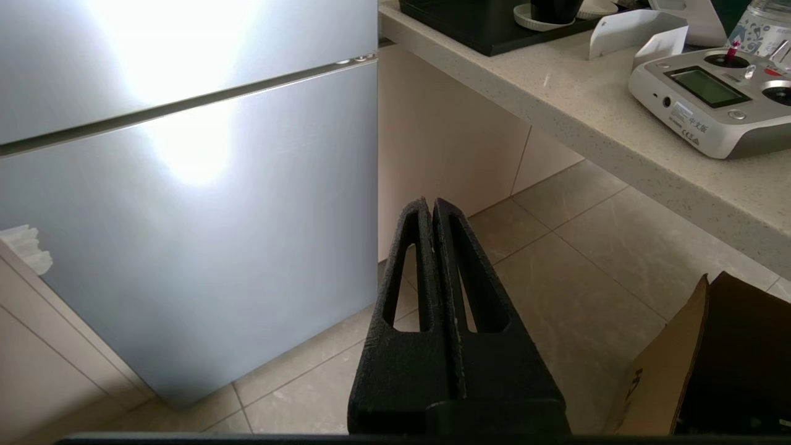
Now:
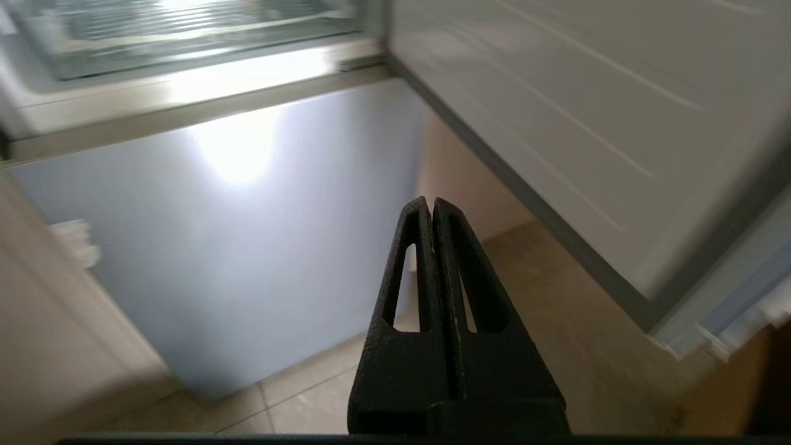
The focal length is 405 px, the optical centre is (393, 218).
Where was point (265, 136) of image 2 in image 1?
[220, 130]
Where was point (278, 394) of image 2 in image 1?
[253, 392]
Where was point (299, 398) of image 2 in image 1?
[275, 394]
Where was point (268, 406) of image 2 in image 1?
[244, 406]
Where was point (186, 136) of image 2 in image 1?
[136, 134]
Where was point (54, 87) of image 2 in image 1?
out of view
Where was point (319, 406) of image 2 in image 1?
[296, 401]
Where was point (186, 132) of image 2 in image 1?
[137, 130]
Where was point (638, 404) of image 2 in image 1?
[601, 370]
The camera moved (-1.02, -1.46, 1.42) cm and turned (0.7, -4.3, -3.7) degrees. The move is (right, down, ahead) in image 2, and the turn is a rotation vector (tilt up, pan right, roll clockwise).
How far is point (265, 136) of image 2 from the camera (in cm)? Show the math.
In image 1: (220, 130)
Lens distortion: small
Corrected for the turn = (220, 130) rotated by (-0.7, 4.3, 3.7) degrees = (261, 128)
Parallax in y = 128 − 136 = -8 px, too small to triangulate
Estimated depth ≈ 63.2 cm
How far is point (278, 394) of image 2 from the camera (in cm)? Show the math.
In image 1: (253, 392)
Lens distortion: small
Corrected for the turn = (253, 392) rotated by (-0.7, 4.3, 3.7) degrees = (275, 385)
Parallax in y = 385 − 394 = -9 px, too small to triangulate
Estimated depth ≈ 108.0 cm
